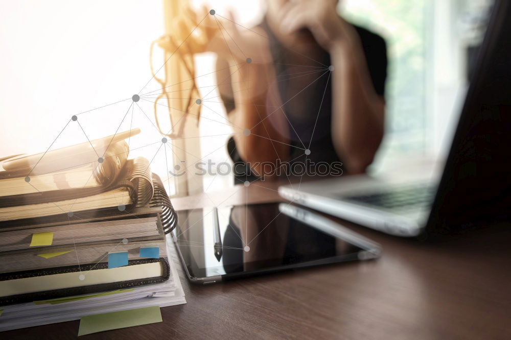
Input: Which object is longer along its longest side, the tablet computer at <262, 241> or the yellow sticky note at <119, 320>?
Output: The tablet computer.
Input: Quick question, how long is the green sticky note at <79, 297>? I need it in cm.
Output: 8.2 cm.
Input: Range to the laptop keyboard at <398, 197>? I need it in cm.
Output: 68.1 cm.
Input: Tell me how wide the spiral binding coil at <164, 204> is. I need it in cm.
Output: 2.1 cm.
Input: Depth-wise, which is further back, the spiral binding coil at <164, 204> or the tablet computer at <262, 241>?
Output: The tablet computer.
